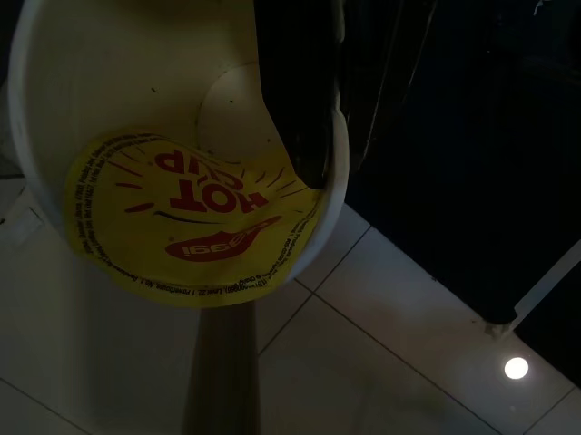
Is the spot at pixel x=375, y=224 or is the spot at pixel x=77, y=413 the farther one from the camera? -> I'd go with the spot at pixel x=77, y=413.
